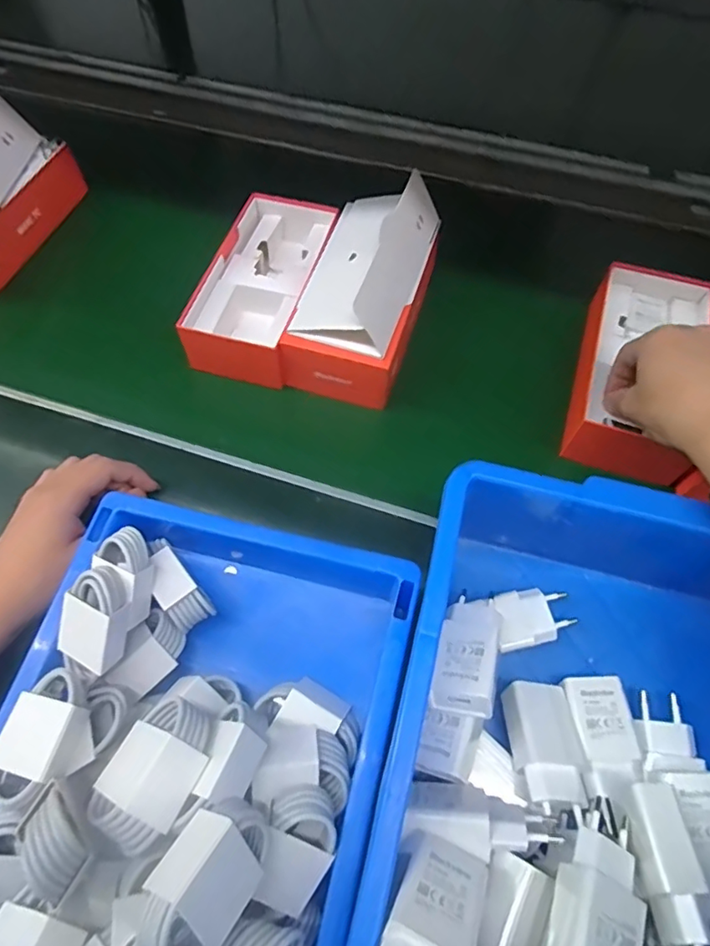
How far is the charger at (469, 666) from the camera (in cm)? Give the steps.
Edges: (474, 600), (459, 715)
Real span ≈ 6.9 cm
Apparent span = √((474 − 459)² + (715 − 600)²) = 116 px
Focal length ≈ 550 px
Depth = focal length × real span / apparent span = 550 × 6.9 / 116 = 32.7 cm
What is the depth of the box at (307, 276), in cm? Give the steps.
Edges: (188, 299), (424, 299)
Real span ≈ 20.6 cm
Apparent span = 424 − 188 = 236 px
Depth = focal length × real span / apparent span = 550 × 20.6 / 236 = 48.0 cm
